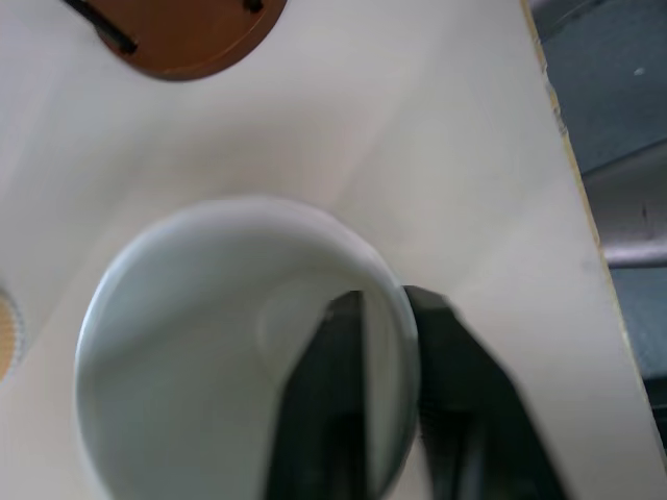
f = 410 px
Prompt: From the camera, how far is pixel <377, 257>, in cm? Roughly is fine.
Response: 8 centimeters.

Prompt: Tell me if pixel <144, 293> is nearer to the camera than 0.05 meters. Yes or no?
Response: No.

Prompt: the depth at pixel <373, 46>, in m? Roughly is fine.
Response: 0.16 meters.

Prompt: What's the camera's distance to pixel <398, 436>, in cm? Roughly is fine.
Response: 7 centimeters.

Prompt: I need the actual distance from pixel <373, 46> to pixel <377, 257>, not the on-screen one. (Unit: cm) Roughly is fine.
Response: 12 centimeters.

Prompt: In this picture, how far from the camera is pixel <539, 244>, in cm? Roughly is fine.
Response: 15 centimeters.

